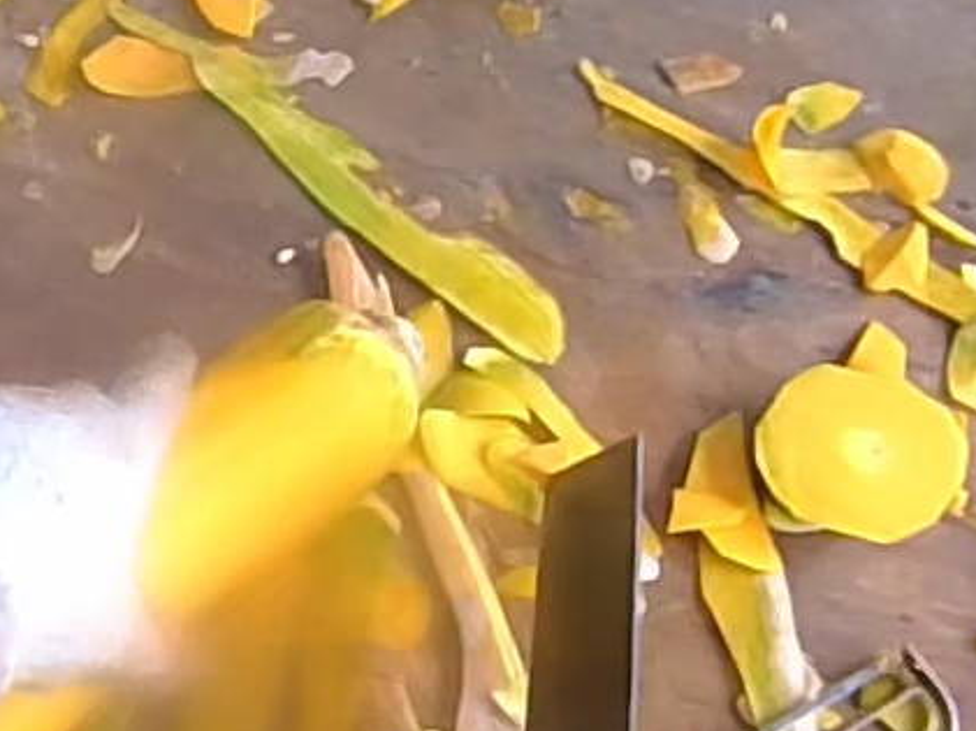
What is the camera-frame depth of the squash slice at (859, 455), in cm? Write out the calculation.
Opposite edges: (753, 455), (969, 455)
Real size across the view ~ 8.8 cm
Size in pixels = 969 - 753 = 216 px
Focal length ~ 1330 px
Depth = focal length * real size / size in pixels = 1330 * 8.8 / 216 = 54.2 cm
